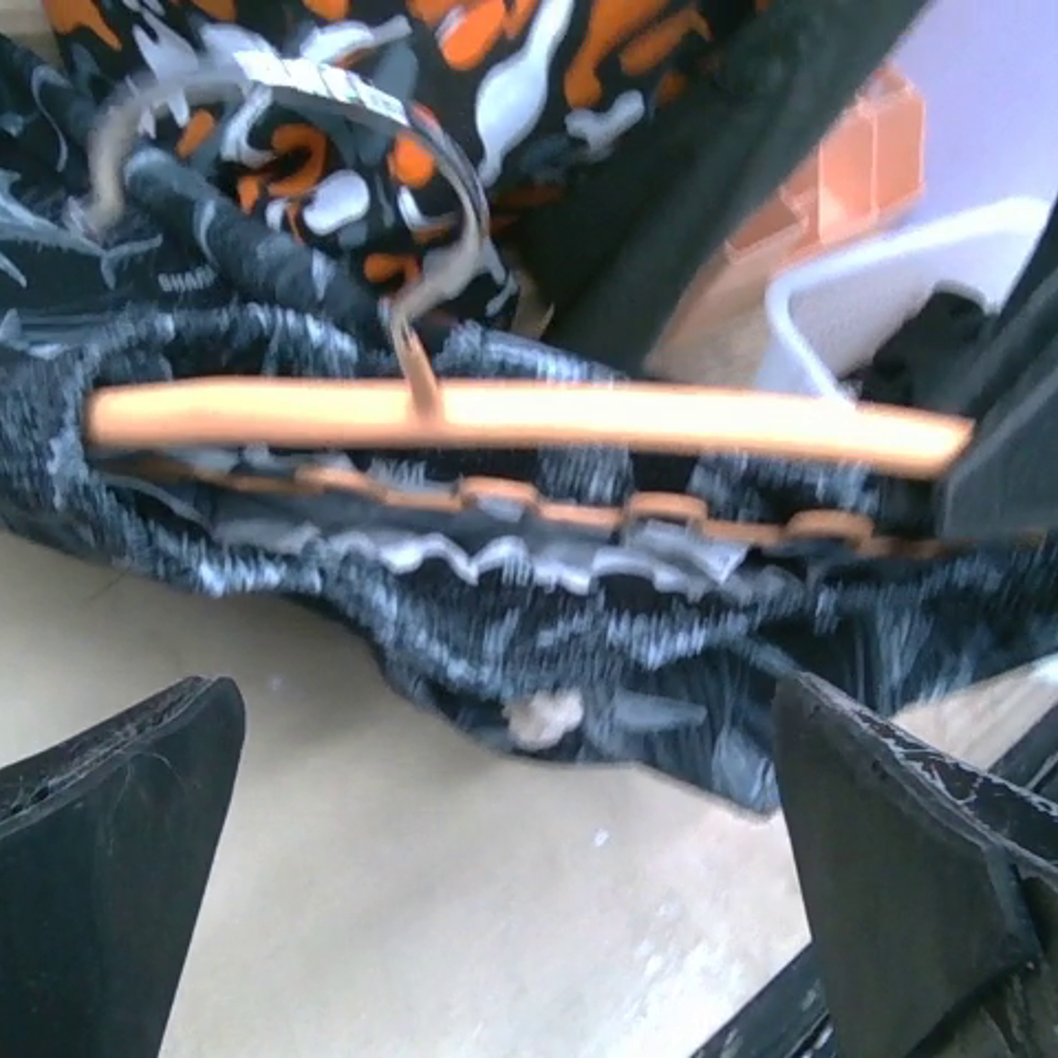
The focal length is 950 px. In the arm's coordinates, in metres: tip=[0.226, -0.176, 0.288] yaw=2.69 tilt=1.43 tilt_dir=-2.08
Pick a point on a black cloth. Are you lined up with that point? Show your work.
Black cloth: at (721, 618)
Spot straight below the gripper: (249, 969)
Offset right in the picture ≈ 0.074 m
Offset up in the picture ≈ 0.054 m
Picture right, in the arm's axes = (cos(yaw), sin(yaw)) = (cos(2.69), sin(2.69)) = (-0.900, 0.436)
Picture up, in the arm's axes = (-sin(yaw), cos(yaw)) = (-0.436, -0.900)
Move = offset right × picture right + offset up × picture up = 0.074 × (-0.900, 0.436) + 0.054 × (-0.436, -0.900) = (-0.090, -0.016) m
Target = tip + move = (0.226, -0.176) + (-0.090, -0.016) = (0.136, -0.192) m
Length of the move = √((-0.090)² + (-0.016)²) = 0.091 m
Lined up (within 0.02 m)? 0.091 ≥ 0.02, so no
